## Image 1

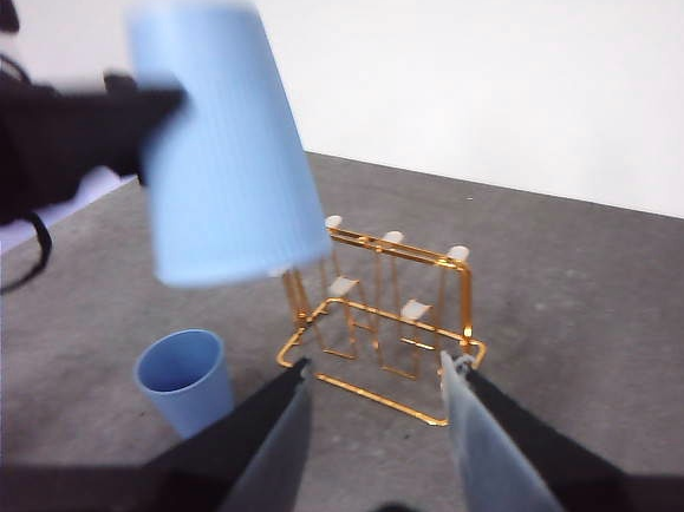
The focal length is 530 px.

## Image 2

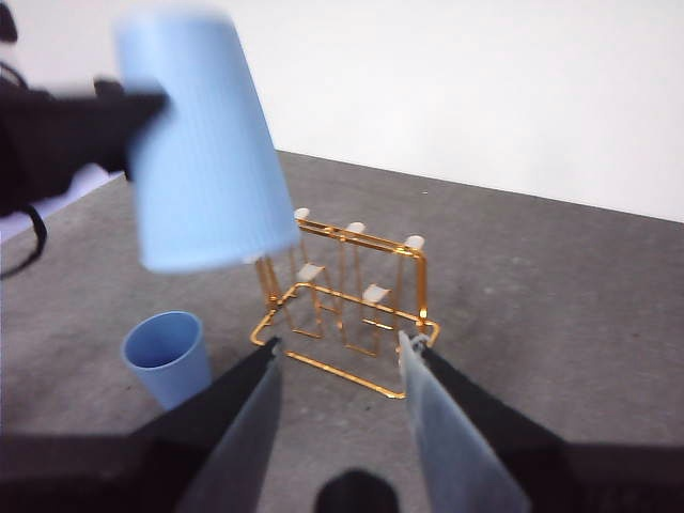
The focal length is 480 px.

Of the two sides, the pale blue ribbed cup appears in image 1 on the left.
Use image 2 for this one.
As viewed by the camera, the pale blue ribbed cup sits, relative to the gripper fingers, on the left.
